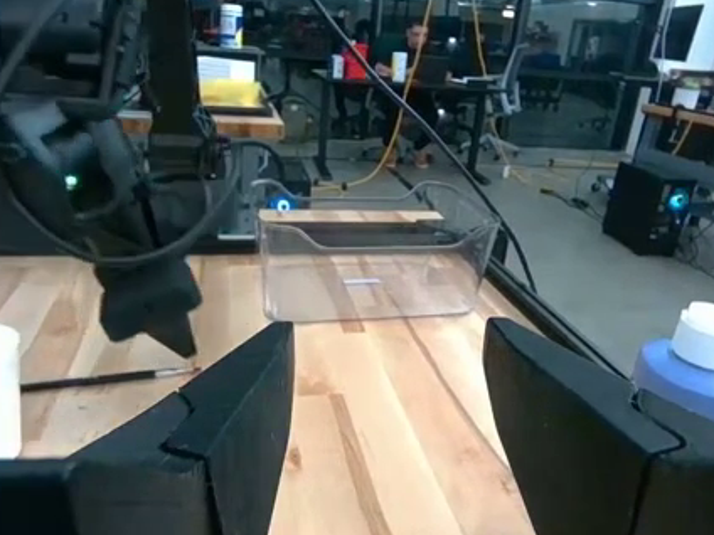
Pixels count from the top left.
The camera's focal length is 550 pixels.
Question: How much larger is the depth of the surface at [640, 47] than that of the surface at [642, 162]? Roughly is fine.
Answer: 92 cm

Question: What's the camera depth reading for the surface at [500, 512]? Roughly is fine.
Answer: 36 cm

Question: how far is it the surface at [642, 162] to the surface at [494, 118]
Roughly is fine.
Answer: 132 cm

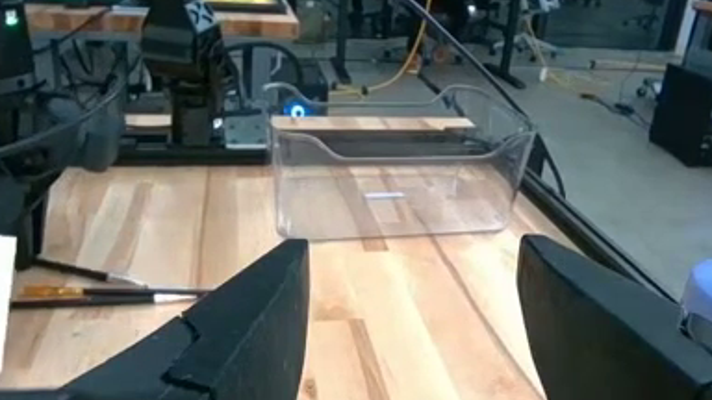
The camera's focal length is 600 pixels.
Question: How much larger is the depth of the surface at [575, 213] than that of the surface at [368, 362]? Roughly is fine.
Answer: 19 cm

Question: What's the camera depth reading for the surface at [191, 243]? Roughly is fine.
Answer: 55 cm

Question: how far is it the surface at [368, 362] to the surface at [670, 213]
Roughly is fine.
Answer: 261 cm

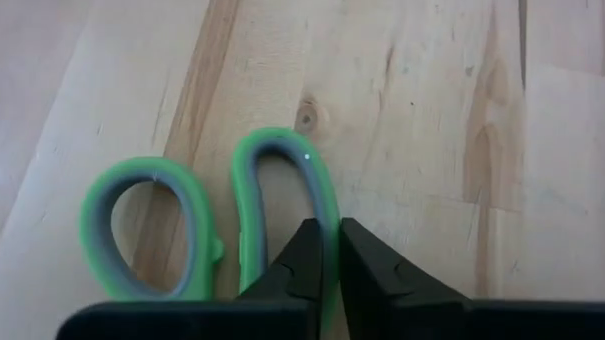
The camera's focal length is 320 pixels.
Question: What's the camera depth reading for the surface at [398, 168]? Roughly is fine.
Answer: 11 cm

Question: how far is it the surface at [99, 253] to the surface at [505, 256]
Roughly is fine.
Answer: 12 cm

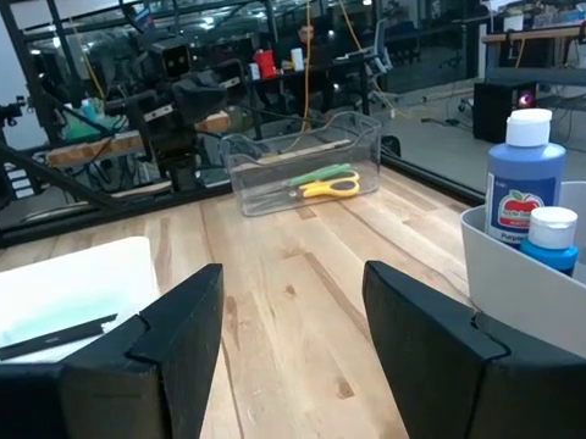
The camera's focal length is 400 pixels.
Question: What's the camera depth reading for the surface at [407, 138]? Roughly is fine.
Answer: 391 cm

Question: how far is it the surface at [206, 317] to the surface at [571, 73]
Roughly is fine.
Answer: 370 cm

